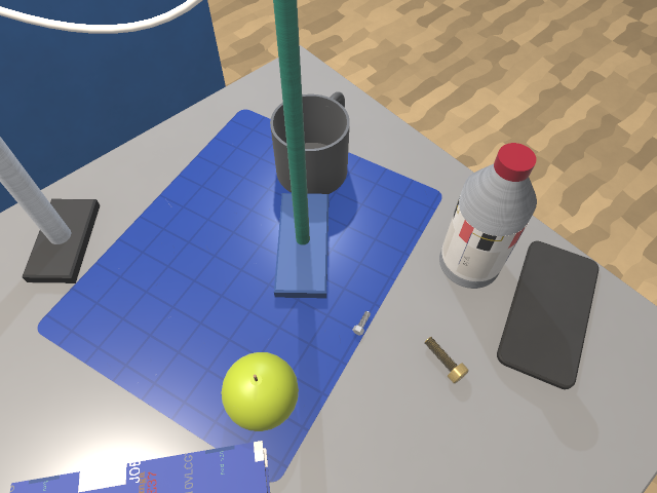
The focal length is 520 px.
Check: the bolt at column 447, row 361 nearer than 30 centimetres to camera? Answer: No.
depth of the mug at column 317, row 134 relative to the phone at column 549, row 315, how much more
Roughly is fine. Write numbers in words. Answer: Eleven centimetres.
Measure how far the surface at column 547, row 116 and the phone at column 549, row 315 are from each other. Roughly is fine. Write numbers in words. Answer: One hundred twenty-five centimetres.
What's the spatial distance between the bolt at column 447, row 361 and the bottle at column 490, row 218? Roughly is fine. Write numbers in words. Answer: Fourteen centimetres.
